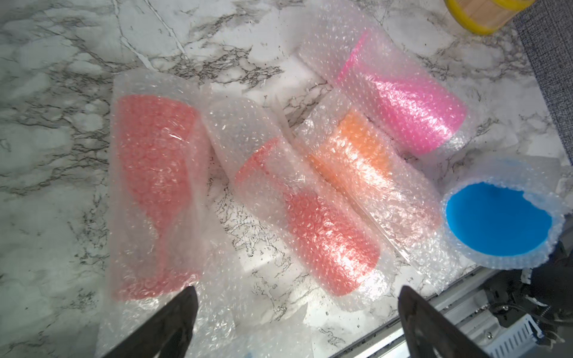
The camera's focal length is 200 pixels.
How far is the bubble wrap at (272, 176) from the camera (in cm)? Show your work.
Physical span ≈ 24.6 cm
Opposite edges: (211, 108), (379, 296)
Apparent span = sqrt((379 - 211)^2 + (296 - 108)^2) = 252 px
Distance from the camera = focal length * physical span / apparent span = 200 * 24.6 / 252 = 19.5 cm
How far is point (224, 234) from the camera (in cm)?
25.7
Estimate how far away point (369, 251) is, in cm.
20.8
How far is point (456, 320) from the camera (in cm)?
31.3
